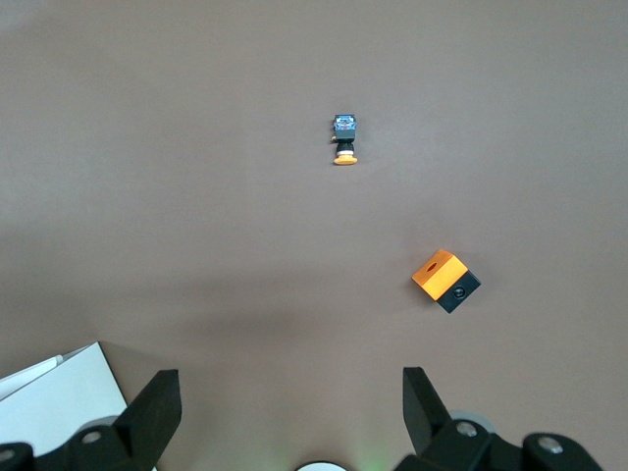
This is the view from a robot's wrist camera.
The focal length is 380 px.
Pixel (x=360, y=184) closer than 30 centimetres to the lens?
(1) No (2) Yes
1
Pixel (x=173, y=318) closer than 30 centimetres to the lens?
(1) Yes (2) No
2
Pixel (x=405, y=246) closer than 30 centimetres to the lens?
(1) Yes (2) No
2
Pixel (x=74, y=311) closer than 30 centimetres to the lens?
(1) Yes (2) No
2
Pixel (x=597, y=238) closer than 100 centimetres to the lens?
(1) No (2) Yes
2
